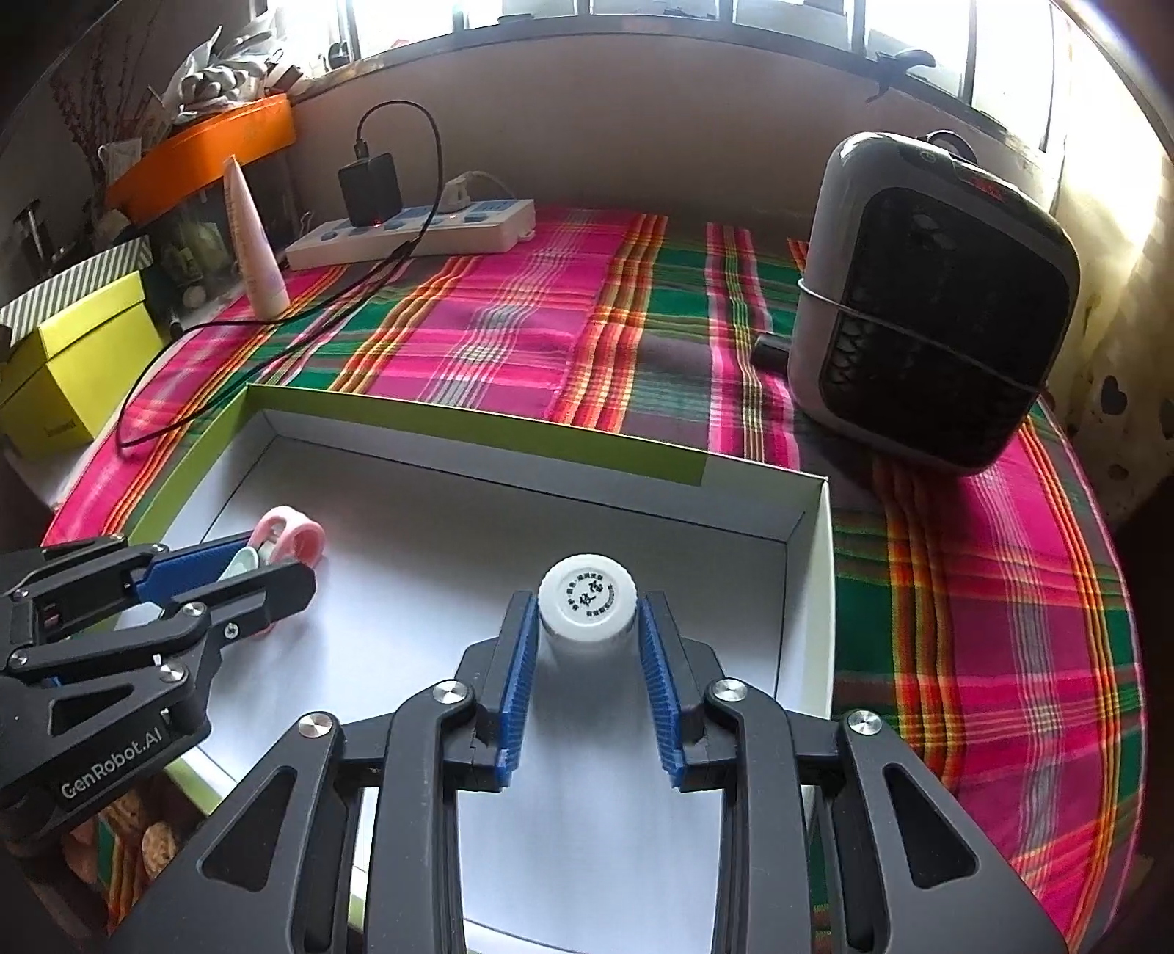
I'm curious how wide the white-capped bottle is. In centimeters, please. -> roughly 2.5 cm
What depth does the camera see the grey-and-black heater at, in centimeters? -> 11.2 cm.
